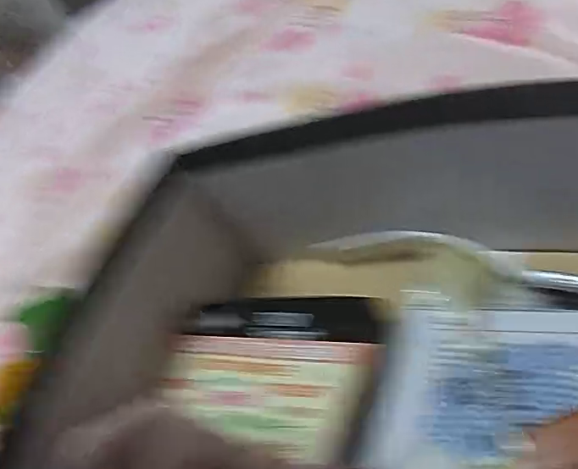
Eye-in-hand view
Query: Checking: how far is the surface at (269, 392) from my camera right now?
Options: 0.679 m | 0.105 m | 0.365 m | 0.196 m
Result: 0.196 m
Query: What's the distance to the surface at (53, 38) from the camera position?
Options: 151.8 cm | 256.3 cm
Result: 256.3 cm
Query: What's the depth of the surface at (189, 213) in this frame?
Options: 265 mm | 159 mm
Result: 265 mm
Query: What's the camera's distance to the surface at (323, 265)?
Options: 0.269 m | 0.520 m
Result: 0.269 m
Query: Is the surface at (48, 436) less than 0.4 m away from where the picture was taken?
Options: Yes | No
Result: Yes
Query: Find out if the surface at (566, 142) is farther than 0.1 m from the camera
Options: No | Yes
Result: Yes
